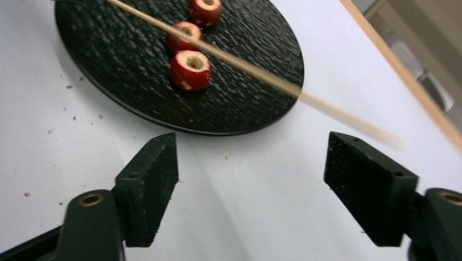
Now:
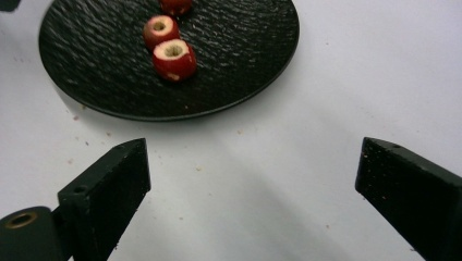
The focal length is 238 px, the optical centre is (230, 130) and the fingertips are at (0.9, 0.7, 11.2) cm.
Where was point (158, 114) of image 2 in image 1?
[163, 118]
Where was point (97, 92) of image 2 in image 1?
[106, 72]
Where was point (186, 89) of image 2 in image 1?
[193, 102]
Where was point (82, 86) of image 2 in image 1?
[92, 60]
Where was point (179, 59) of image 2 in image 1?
[198, 72]
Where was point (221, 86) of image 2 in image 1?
[225, 111]
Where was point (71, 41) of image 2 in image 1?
[90, 7]
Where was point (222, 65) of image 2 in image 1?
[230, 91]
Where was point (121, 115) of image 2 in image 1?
[127, 106]
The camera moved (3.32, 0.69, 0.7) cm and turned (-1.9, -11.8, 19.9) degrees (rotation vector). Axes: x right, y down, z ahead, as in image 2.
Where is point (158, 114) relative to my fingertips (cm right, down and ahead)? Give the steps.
Same point in image 1: (163, 118)
Lens distortion: small
Corrected for the turn = (163, 118) rotated by (1.9, 11.8, -19.9) degrees = (211, 125)
Parallax in x = 211 - 158 = 53 px
Pixels from centre = 211 - 230 = -19 px
Depth = (focal length * move right - pixels from centre * move ahead) / parallax = (238 * 3.32 - (-19) * 0.7) / 53 = (790.16 - (-13.3)) / 53 = 803.46 / 53 = 15.2 cm
Right of the camera = (x - centre x) * depth / focal length = (158 - 230) * 15.2 / 238 = -4.6 cm
Down from the camera = (y - centre y) * depth / focal length = (114 - 130) * 15.2 / 238 = -1.0 cm
Offset = (right, down, depth) - fingertips = (-4.6, -1.0, 15.2) - (0.9, 0.7, 11.2) = (-5.5, -1.7, 4.0) cm
If I closed now, would that point be between the fingertips? no
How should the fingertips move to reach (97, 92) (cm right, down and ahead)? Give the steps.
Same point in image 1: (106, 72)
Lens distortion: small
Corrected for the turn = (106, 72) rotated by (1.9, 11.8, -19.9) degrees = (149, 103)
Parallax in x = 149 - 97 = 52 px
Pixels from centre = 149 - 230 = -81 px
Depth = (focal length * move right - pixels from centre * move ahead) / parallax = (238 * 3.32 - (-81) * 0.7) / 52 = (790.16 - (-56.7)) / 52 = 846.86 / 52 = 16.3 cm
Right of the camera = (x - centre x) * depth / focal length = (97 - 230) * 16.3 / 238 = -9.1 cm
Down from the camera = (y - centre y) * depth / focal length = (92 - 130) * 16.3 / 238 = -2.6 cm
Offset = (right, down, depth) - fingertips = (-9.1, -2.6, 16.3) - (0.9, 0.7, 11.2) = (-10.0, -3.3, 5.1) cm
If I closed now, would that point be between the fingertips? no
